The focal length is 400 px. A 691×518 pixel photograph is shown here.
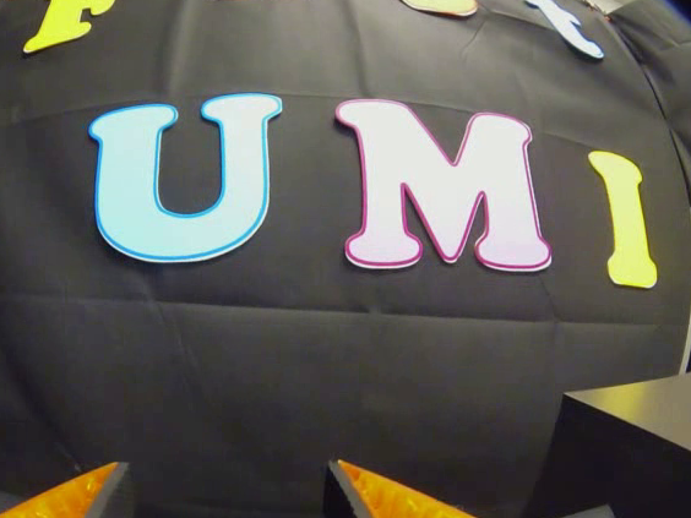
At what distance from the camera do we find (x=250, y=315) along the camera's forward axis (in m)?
0.579

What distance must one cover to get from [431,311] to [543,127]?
477mm

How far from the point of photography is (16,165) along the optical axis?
22.23 inches

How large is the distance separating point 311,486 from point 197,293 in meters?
0.407

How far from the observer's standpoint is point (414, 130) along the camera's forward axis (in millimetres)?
647

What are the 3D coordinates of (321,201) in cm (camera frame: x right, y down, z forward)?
(-3.4, -10.2, 61.4)

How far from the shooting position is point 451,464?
1.895ft

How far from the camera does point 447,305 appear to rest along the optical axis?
611 mm

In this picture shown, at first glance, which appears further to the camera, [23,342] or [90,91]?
[90,91]

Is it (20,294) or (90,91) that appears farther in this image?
(90,91)

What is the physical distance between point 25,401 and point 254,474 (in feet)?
1.485

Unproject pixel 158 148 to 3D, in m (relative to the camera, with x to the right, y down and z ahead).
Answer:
(-0.297, -0.223, 0.600)

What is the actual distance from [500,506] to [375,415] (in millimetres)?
353

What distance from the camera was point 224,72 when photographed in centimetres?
63.7

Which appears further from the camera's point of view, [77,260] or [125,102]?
[125,102]

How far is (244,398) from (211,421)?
71mm

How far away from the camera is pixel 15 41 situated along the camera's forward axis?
2.024 feet

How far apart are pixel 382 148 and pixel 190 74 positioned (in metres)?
0.377

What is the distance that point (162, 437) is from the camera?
1.752ft

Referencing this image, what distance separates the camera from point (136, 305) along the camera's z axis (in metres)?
0.561

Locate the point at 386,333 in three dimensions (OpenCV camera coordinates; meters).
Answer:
(0.065, 0.126, 0.596)
